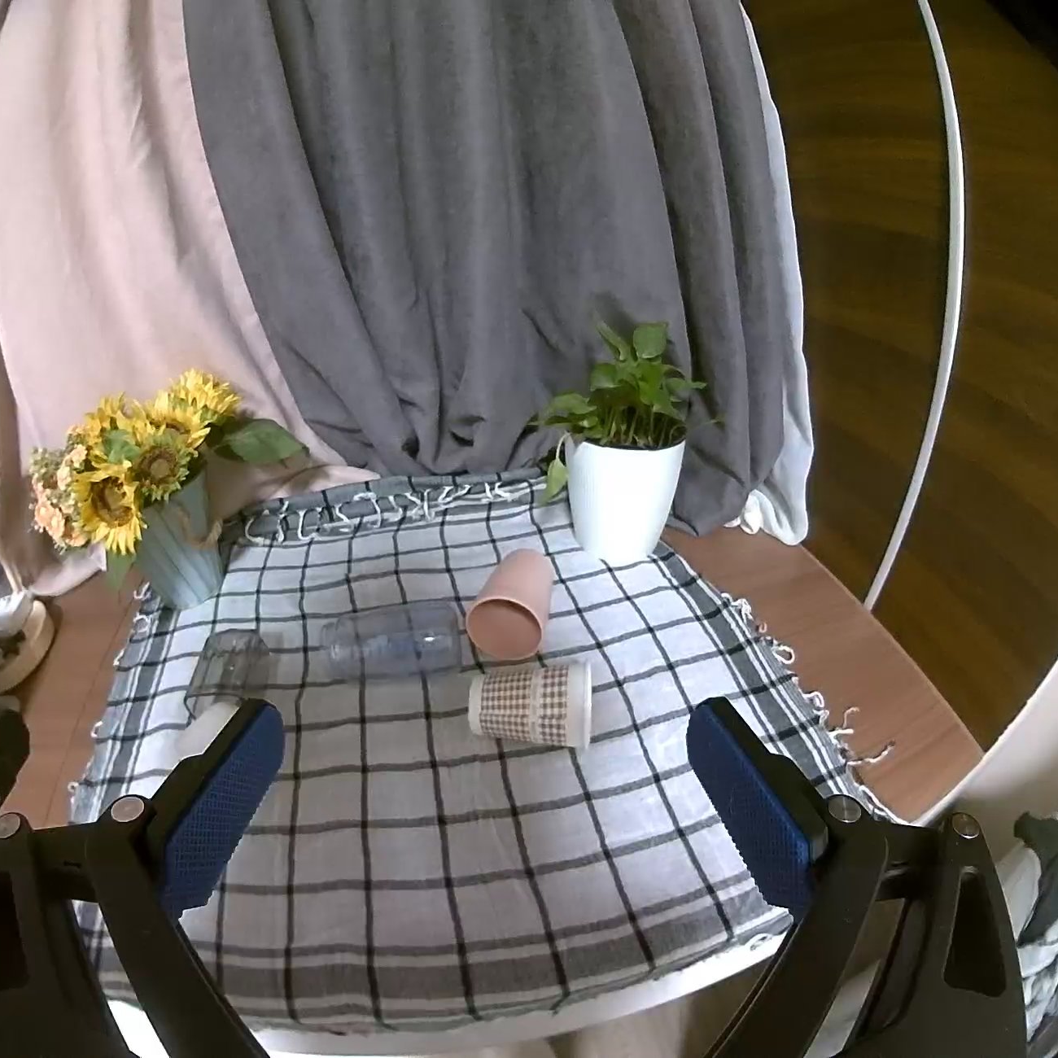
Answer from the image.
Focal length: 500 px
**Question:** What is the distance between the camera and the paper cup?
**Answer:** 36.0 cm

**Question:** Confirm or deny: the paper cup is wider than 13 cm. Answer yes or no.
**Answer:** no

